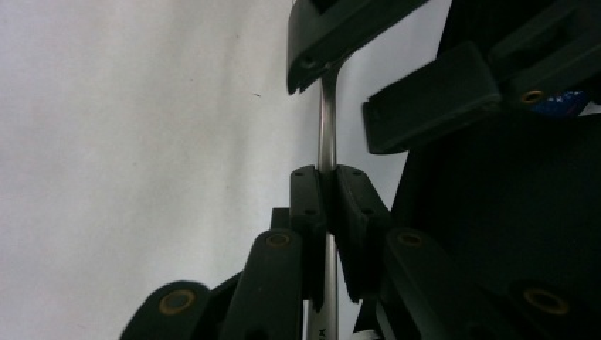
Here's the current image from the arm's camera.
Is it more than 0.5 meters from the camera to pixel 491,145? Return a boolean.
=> false
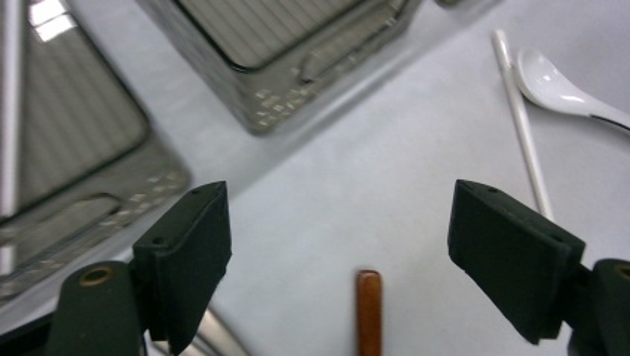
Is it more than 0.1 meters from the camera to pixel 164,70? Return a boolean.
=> true
